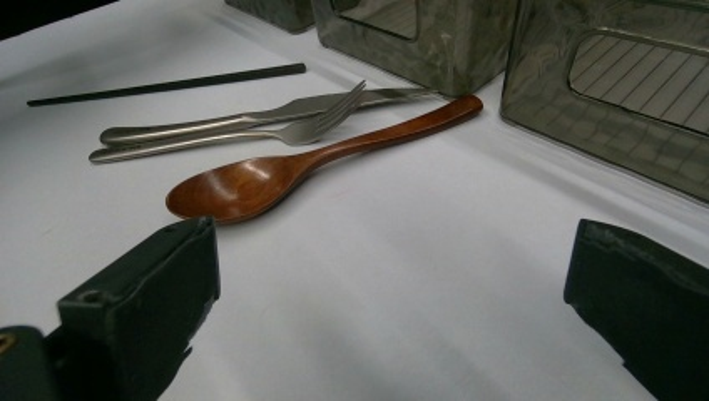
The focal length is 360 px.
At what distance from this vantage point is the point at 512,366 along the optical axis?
0.124m

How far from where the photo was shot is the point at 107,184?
226 mm

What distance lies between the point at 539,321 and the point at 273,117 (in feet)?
0.616

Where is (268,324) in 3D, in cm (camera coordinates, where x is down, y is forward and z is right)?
(5.1, 14.9, -3.5)

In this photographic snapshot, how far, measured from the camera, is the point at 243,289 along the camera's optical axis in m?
0.162

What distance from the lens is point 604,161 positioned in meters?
0.179

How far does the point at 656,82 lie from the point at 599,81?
2.9 centimetres

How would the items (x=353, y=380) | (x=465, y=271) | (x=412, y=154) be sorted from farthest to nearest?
1. (x=412, y=154)
2. (x=465, y=271)
3. (x=353, y=380)

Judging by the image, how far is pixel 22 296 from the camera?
0.177 m

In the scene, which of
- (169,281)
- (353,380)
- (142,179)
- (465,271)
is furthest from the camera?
(142,179)

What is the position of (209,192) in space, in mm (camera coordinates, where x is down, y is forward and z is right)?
(-4, 188, -75)

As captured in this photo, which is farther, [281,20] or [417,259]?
[281,20]

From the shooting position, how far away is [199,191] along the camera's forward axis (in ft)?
0.616

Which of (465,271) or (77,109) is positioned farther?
(77,109)

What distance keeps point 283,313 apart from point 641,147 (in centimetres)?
17.7

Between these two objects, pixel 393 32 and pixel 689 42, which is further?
pixel 393 32

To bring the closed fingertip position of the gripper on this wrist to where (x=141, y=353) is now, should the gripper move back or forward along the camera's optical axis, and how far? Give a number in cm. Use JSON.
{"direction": "back", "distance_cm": 5.4}

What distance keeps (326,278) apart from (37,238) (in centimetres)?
17.3

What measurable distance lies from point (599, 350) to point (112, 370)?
141mm

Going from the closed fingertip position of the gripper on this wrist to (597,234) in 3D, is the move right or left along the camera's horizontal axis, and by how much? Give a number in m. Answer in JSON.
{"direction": "right", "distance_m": 0.040}

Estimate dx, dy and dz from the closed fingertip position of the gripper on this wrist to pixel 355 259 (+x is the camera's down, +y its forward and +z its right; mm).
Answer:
(20, 51, -8)

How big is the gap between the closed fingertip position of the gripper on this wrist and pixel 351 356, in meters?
0.057

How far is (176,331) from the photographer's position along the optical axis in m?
0.068

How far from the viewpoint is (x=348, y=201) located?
0.187m

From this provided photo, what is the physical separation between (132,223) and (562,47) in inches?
9.25

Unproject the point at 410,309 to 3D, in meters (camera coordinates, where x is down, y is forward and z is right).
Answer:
(0.043, 0.144, 0.022)

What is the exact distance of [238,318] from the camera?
0.501ft
